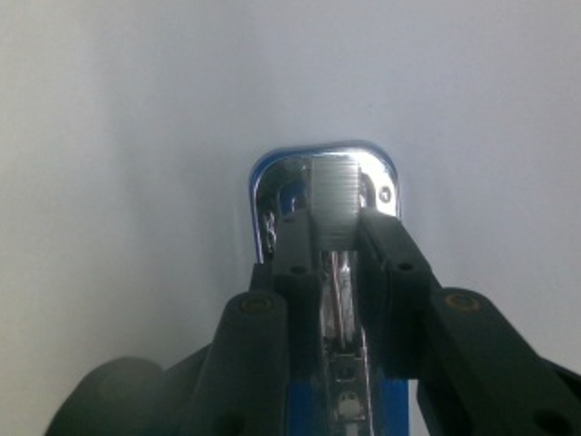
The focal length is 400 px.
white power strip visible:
False
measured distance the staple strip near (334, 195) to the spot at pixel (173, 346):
104 millimetres
